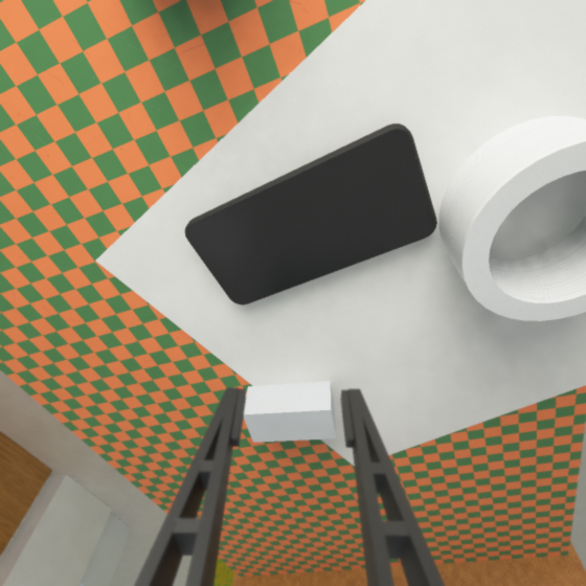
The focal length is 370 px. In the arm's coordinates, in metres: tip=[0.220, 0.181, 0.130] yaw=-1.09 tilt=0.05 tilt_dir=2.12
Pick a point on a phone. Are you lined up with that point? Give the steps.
Phone: at (318, 218)
Going straight down, the gripper lands at: (306, 213)
Gap right in the image ~ 0.008 m
Gap up in the image ~ -0.003 m
Image right, in the arm's axes = (cos(yaw), sin(yaw)) = (cos(-1.09), sin(-1.09)) = (0.462, -0.887)
Image up, in the arm's axes = (-sin(yaw), cos(yaw)) = (0.887, 0.462)
Move = gap right * image right + gap up * image up = 0.008 * (0.462, -0.887) + (-0.003) * (0.887, 0.462) = (0.001, -0.008) m
Goal = tip + move = (0.220, 0.181) + (0.001, -0.008) = (0.221, 0.173) m
Distance to move = sqrt(0.001**2 + (-0.008)**2) = 0.008 m
Lined up (within 0.02 m)? 0.008 < 0.02, so yes
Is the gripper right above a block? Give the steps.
Block: at (290, 411)
Going straight down, the gripper lands at: (306, 213)
Gap right in the image ~ -0.010 m
Gap up in the image ~ -0.168 m
Image right, in the arm's axes = (cos(yaw), sin(yaw)) = (cos(-1.09), sin(-1.09)) = (0.462, -0.887)
Image up, in the arm's axes = (-sin(yaw), cos(yaw)) = (0.887, 0.462)
Move = gap right * image right + gap up * image up = -0.010 * (0.462, -0.887) + (-0.168) * (0.887, 0.462) = (-0.154, -0.069) m
Goal = tip + move = (0.220, 0.181) + (-0.154, -0.069) = (0.066, 0.112) m
Distance to move = sqrt((-0.154)**2 + (-0.069)**2) = 0.169 m
Lined up (within 0.02 m)? 0.169 >= 0.02, so no
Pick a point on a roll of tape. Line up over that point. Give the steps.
Roll of tape: at (490, 201)
Going straight down, the gripper lands at: (306, 213)
Gap right in the image ~ 0.089 m
Gap up in the image ~ 0.026 m
Image right, in the arm's axes = (cos(yaw), sin(yaw)) = (cos(-1.09), sin(-1.09)) = (0.462, -0.887)
Image up, in the arm's axes = (-sin(yaw), cos(yaw)) = (0.887, 0.462)
Move = gap right * image right + gap up * image up = 0.089 * (0.462, -0.887) + 0.026 * (0.887, 0.462) = (0.064, -0.067) m
Goal = tip + move = (0.220, 0.181) + (0.064, -0.067) = (0.284, 0.114) m
Distance to move = sqrt(0.064**2 + (-0.067)**2) = 0.093 m
Already lined up (within 0.02 m)? 0.093 >= 0.02, so no
